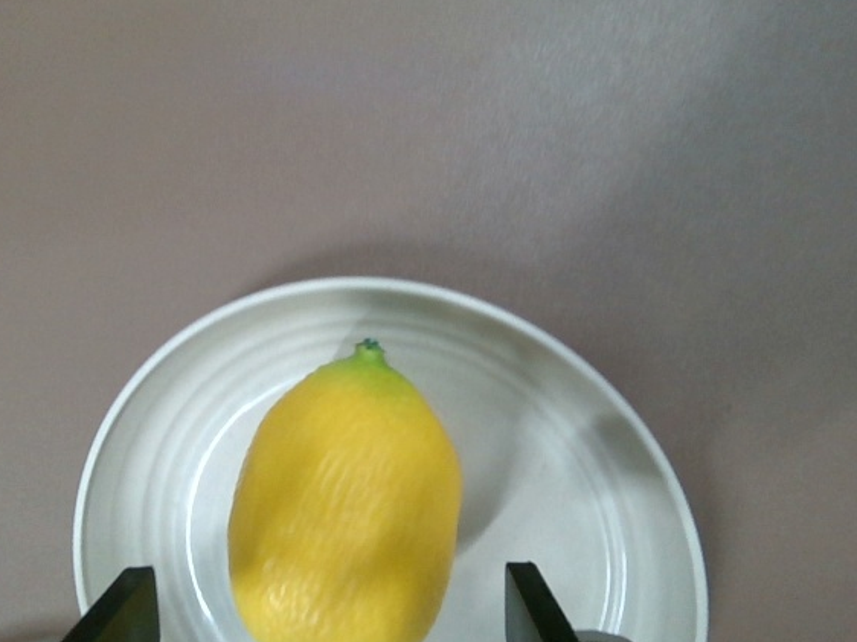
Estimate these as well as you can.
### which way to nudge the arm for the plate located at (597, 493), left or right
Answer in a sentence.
Relative to the end effector, the plate located at (597, 493) falls on the right.

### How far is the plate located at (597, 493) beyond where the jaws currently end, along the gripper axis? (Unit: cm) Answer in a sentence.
Depth-wise, along the approach, the plate located at (597, 493) lies in front of the fingers by 1.2 cm.

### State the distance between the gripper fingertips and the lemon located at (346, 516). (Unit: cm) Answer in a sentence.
The lemon located at (346, 516) is located 3.6 cm from the end effector's fingertips.

